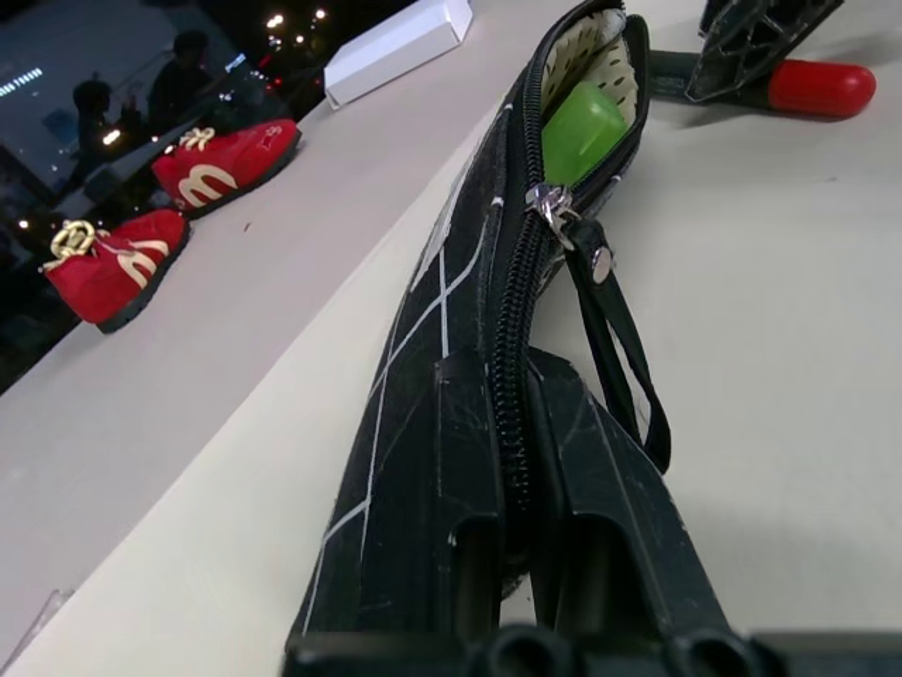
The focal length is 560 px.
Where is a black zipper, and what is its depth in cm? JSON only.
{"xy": [530, 254], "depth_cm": 10.0}
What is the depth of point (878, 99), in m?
0.195
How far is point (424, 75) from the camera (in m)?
0.539
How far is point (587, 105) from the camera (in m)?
0.164
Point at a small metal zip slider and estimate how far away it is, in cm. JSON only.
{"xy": [553, 200], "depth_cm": 10.7}
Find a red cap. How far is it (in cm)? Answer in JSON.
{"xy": [809, 88], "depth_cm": 20.1}
